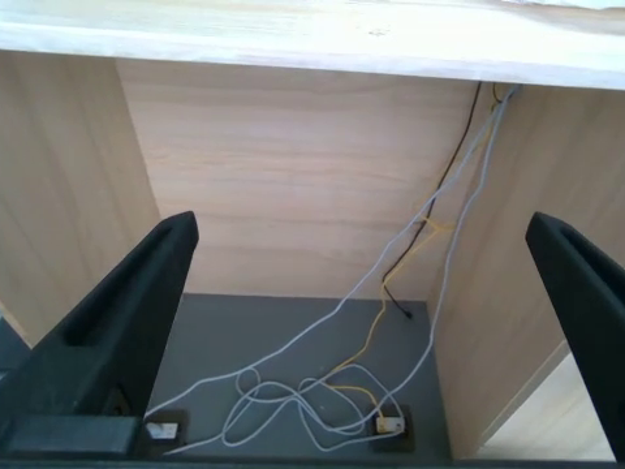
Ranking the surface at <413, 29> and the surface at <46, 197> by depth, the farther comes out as the surface at <46, 197>.
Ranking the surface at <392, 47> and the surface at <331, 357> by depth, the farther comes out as the surface at <331, 357>.
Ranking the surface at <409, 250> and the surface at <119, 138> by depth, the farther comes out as the surface at <409, 250>.
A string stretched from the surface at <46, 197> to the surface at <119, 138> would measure 26.2 cm.
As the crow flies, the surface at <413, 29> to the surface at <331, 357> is 101.5 cm.
